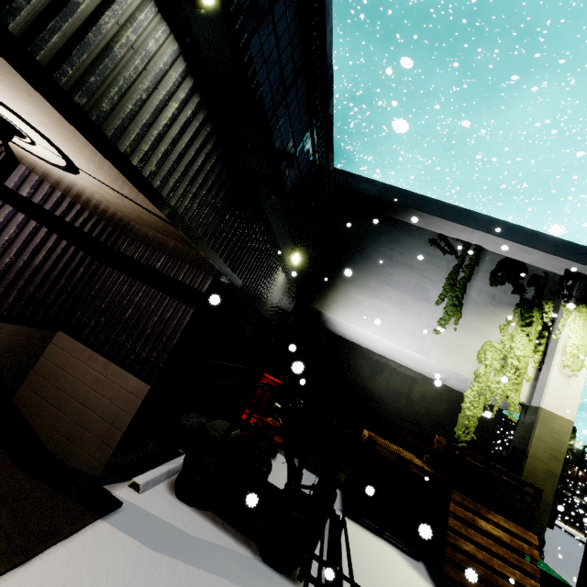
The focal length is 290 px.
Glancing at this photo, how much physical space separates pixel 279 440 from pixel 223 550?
481 centimetres

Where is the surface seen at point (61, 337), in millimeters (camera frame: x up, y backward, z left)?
(-737, -4863, 3837)

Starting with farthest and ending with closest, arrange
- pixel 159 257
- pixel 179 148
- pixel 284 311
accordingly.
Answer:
pixel 284 311 → pixel 159 257 → pixel 179 148

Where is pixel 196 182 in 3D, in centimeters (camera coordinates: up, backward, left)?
(134, -356, 117)

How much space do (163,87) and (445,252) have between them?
11.6 m

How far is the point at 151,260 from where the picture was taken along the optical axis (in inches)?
199

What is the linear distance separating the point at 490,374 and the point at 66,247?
12320mm

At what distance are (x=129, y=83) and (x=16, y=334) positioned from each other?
409 centimetres

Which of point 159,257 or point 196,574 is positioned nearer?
point 196,574

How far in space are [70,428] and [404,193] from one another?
12.2 meters

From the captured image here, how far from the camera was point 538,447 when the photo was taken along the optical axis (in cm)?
909

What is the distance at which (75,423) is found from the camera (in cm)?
442

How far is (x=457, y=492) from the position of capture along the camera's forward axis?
283 inches

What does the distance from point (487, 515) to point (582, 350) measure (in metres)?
6.43

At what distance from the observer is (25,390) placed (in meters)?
4.68

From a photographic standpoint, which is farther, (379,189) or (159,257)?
(379,189)

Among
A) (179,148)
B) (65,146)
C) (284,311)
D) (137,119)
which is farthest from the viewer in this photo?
(284,311)

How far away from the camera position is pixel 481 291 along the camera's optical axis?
1115cm

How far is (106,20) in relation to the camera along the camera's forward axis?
2076mm

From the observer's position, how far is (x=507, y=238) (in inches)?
417

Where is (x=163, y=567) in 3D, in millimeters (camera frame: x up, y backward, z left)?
(-3250, -3484, 1541)

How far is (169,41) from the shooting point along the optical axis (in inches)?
100

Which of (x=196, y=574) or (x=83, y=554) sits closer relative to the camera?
(x=83, y=554)
